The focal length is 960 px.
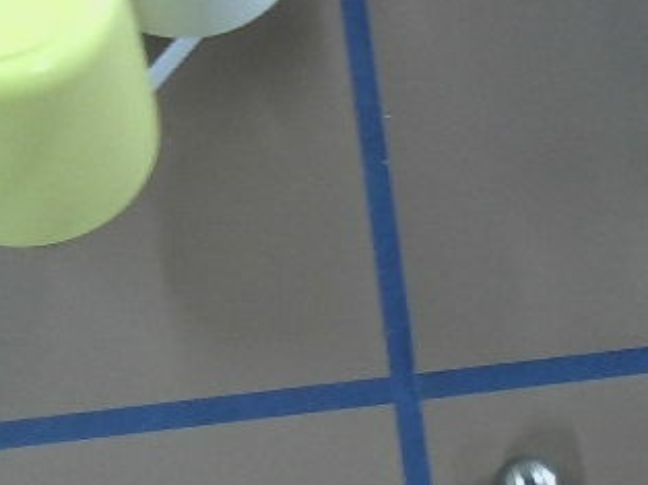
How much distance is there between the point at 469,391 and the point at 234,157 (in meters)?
0.12

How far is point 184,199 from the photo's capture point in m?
0.36

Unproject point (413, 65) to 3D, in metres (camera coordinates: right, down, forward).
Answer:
(0.034, -0.066, 0.360)

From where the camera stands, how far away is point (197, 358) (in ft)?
1.15

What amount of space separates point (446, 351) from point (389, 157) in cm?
7.5

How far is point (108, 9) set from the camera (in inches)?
8.46

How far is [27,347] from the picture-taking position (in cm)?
35.3

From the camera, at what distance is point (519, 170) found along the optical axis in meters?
0.35

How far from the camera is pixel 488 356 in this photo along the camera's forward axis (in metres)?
0.35

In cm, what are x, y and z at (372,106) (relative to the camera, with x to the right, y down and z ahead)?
(1.8, -5.0, 35.9)

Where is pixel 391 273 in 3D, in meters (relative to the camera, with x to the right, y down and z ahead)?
(0.025, 0.011, 0.351)

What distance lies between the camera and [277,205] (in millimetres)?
356

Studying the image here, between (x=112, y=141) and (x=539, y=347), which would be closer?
(x=112, y=141)

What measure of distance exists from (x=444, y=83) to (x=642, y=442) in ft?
0.50

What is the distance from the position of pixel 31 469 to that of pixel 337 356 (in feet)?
0.38

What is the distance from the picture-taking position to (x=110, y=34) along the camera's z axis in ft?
0.71

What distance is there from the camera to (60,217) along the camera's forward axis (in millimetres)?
258

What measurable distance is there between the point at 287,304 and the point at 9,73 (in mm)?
164

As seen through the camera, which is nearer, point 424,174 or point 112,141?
point 112,141

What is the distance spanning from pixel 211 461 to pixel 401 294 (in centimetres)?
9.1

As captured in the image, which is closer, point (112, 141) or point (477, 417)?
point (112, 141)
